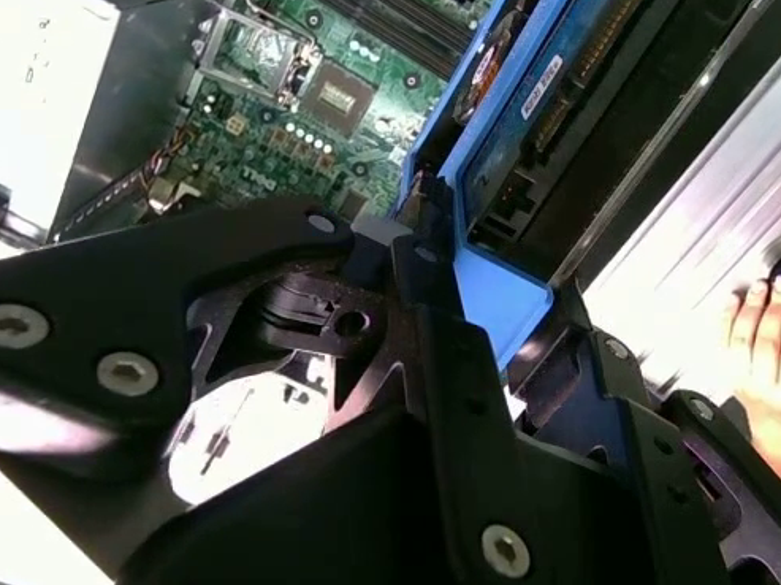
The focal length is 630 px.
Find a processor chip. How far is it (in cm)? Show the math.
Position in the image: (336, 97)
Opposite edges: (311, 82), (363, 113)
Size in the image = sqrt((363 - 311)^2 + (113 - 82)^2) = 61 px
Actual size: about 4.0 cm
Distance from the camera = focal length * actual size / size in the image = 630 * 4.0 / 61 = 41.3 cm
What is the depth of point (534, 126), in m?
0.134
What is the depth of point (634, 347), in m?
0.553
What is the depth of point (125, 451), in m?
0.063
